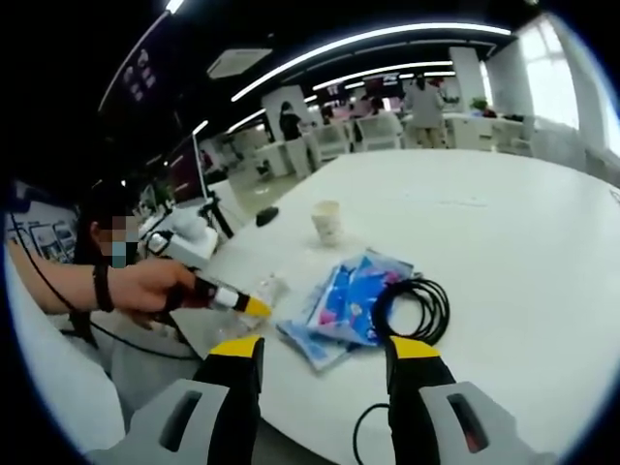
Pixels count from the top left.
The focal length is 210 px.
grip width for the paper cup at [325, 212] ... 5.2 cm
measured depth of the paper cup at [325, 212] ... 43.2 cm
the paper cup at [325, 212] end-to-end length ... 9.8 cm
